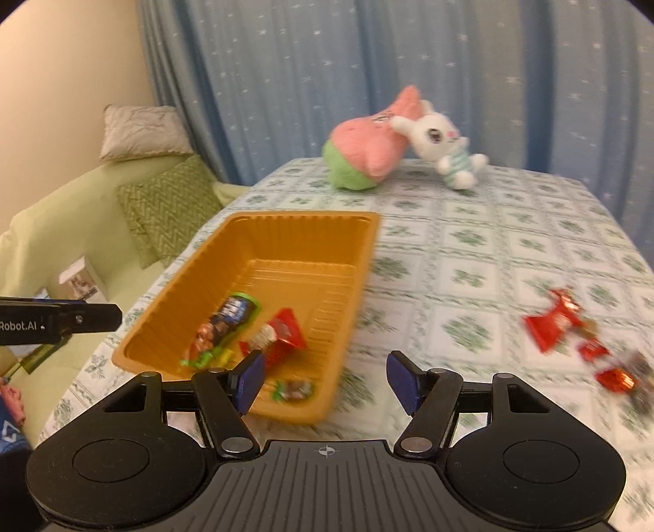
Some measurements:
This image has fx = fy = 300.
1. Where along the depth axis is point (x=387, y=293), counting from the camera? Measure in centimeters. No need to be exact.
35 cm
2. Camera-to-point (x=379, y=210) range? Measure in centimeters. No need to be exact.
50 cm
3. Is point (x=159, y=251) farther from the camera than point (x=257, y=276)? (Y/N)
Y
4. what depth is point (x=276, y=67) at
Measure in centimeters. No need to be exact.
87 cm
5. Say the depth of point (x=137, y=140). Measure in centimeters. No need to be exact.
103 cm
6. the camera and point (x=318, y=208) less than 40 cm apart? (Y/N)
N
7. Straight-line distance, point (x=257, y=276) to point (x=318, y=208)? Measure in centimeters. No need to be exact.
19 cm
